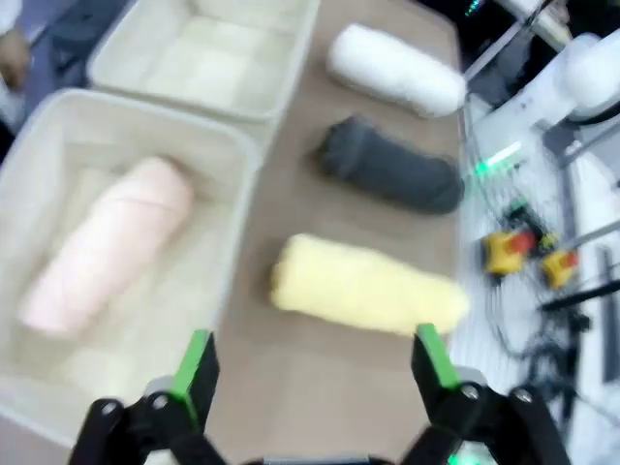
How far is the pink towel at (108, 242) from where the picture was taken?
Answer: Around 293 millimeters.
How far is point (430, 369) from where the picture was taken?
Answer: Around 113 millimeters.
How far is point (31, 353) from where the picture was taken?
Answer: Around 286 millimeters.
